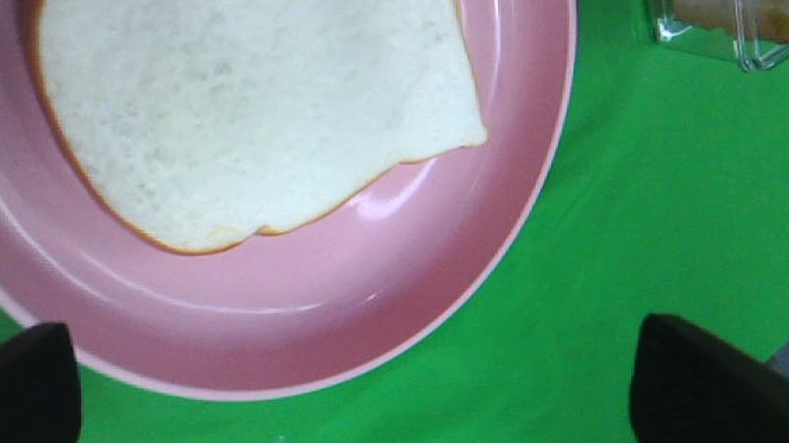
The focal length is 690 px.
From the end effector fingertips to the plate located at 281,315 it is 0.123 metres.
